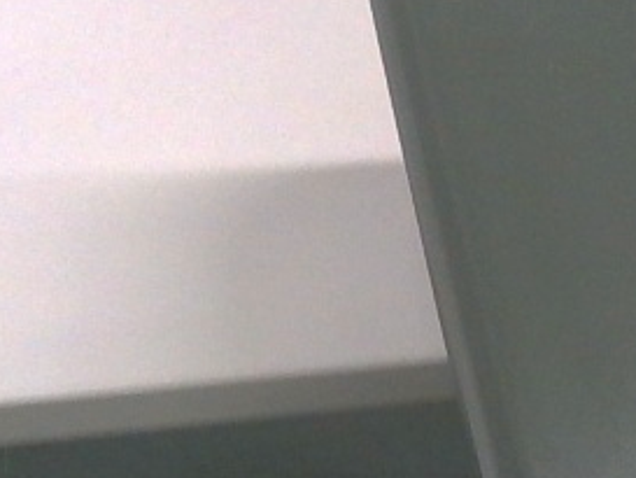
farther from camera: the spot at pixel <52, 332> than the spot at pixel <560, 187>? True or false?
true

So is the spot at pixel <283, 334> further from the camera than 30 cm, would you say? True or false?
false

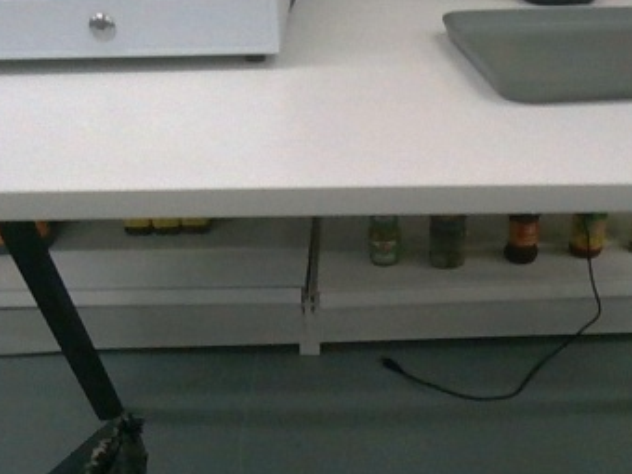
farther from camera: the spot at pixel <21, 240> than the spot at pixel <389, 361>? True or false?
false

So is the spot at pixel <571, 300> further from the camera than 200 cm, would you say? True or false?
false

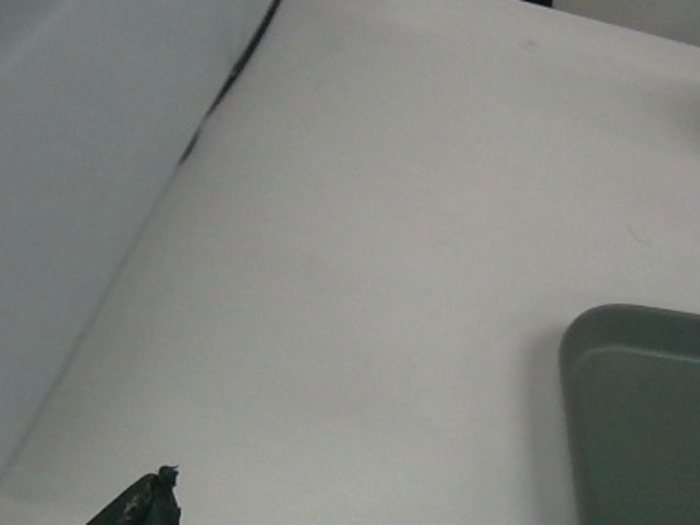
farther from camera: the spot at pixel <163, 439> than the spot at pixel <370, 267>? True or false?
false

So is the spot at pixel <375, 350> further from the camera than 40 cm, would you say? True or false?
false

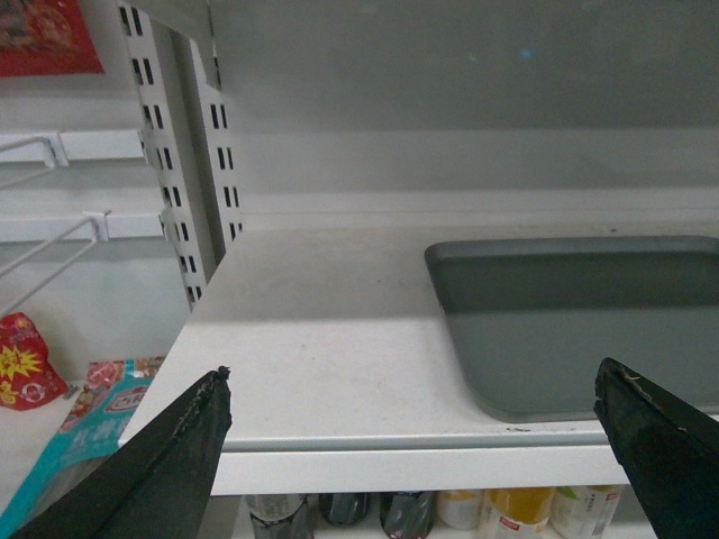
farther from camera: the spot at pixel <357, 207> than the spot at pixel <154, 400>? True or false?
true

So is the spot at pixel <336, 505> further from the camera than 40 cm, would you say? True or false?
true

